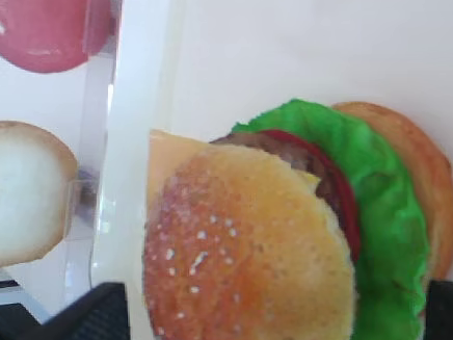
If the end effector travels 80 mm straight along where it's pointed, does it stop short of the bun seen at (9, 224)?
yes
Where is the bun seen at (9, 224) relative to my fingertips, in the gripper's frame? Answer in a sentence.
Shift 165 mm to the left, 57 mm down and 189 mm forward.
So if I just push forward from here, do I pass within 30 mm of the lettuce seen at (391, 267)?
no
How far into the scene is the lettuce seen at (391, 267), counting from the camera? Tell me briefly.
Estimated at 177 mm.
